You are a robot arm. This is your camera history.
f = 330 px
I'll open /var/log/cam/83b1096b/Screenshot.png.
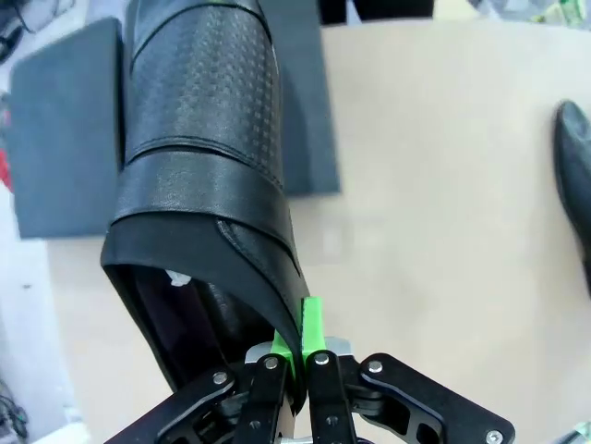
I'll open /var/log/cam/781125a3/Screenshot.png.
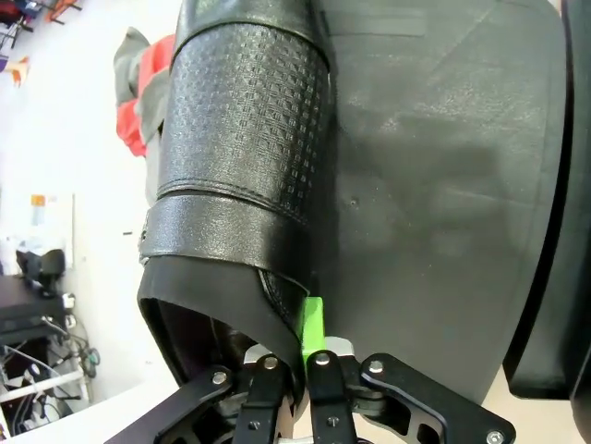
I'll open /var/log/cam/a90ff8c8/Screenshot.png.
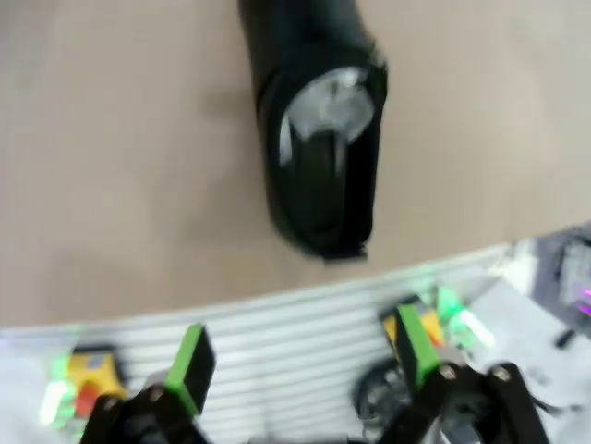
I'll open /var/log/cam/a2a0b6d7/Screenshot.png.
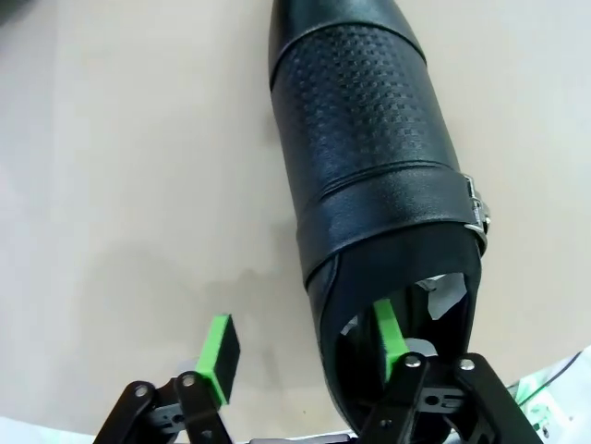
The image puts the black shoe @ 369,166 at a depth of 11.4 cm.
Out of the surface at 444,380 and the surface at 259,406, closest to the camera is the surface at 444,380.
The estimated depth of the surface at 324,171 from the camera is 12.2 cm.
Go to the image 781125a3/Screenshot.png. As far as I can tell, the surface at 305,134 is 12.6 cm from the camera.
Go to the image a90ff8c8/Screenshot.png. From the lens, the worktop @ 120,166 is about 23.5 cm away.
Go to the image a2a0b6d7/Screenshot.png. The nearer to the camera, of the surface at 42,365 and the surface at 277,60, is the surface at 277,60.
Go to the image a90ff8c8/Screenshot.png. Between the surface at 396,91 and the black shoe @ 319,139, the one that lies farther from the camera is the surface at 396,91.
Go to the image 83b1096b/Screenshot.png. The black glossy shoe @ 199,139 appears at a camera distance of 11.7 cm.
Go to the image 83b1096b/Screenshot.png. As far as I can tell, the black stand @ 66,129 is 31.7 cm from the camera.
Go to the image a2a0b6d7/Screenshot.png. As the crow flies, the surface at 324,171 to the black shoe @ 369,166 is 1.7 cm.
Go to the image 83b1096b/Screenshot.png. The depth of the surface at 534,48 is 34.8 cm.
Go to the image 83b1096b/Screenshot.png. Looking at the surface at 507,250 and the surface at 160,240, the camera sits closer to the surface at 160,240.
